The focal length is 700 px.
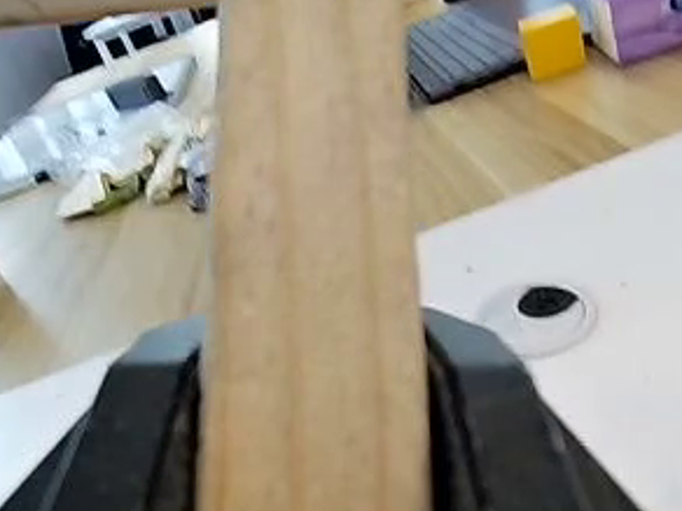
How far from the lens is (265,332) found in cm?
7.0

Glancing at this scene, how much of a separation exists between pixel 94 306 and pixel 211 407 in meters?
0.45

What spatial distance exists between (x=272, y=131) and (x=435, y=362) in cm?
3.1

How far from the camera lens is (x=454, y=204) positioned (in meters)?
0.44

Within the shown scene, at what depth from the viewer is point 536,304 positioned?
1.090ft

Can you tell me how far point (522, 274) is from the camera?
1.162 ft

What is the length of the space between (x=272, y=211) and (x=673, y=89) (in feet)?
1.54

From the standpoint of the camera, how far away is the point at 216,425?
67 millimetres

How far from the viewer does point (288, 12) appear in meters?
0.09

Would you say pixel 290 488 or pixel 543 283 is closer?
pixel 290 488

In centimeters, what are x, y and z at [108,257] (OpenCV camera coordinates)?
(-18.5, 0.2, 55.1)

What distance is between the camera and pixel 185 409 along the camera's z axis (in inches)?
2.72

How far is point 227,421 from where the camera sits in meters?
0.07

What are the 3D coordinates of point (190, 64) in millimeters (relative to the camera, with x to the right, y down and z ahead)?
(-210, -266, 976)

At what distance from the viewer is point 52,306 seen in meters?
0.51

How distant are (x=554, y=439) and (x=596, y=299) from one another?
0.28 m

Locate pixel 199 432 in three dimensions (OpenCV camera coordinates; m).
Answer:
(-0.014, 0.018, 0.070)

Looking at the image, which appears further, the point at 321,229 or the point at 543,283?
the point at 543,283

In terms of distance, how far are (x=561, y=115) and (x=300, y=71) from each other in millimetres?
447

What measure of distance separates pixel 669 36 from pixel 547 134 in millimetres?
134
